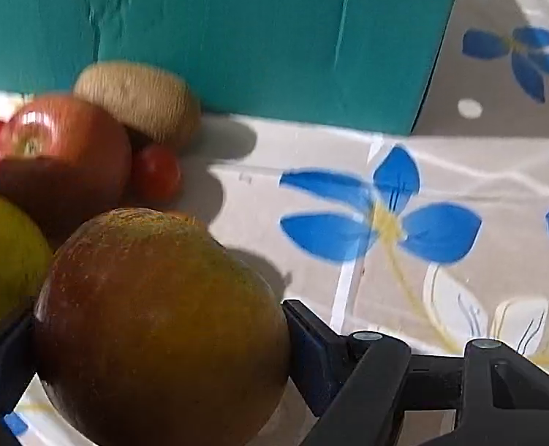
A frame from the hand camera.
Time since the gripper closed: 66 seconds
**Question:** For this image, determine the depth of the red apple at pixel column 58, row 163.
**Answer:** 210 mm.

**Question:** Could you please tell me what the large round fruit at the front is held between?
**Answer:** The black gripper fingers

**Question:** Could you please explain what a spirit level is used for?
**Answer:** It is used to check whether a surface is perfectly horizontal or vertical.

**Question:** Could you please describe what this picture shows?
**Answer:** A black gripper holds a round reddish-brown fruit above a floral cloth, with other round fruit-like items on the left and a teal object behind.

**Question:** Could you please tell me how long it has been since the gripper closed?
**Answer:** 66 seconds

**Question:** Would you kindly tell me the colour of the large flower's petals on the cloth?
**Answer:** Blue

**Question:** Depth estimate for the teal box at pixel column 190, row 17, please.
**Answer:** 248 mm.

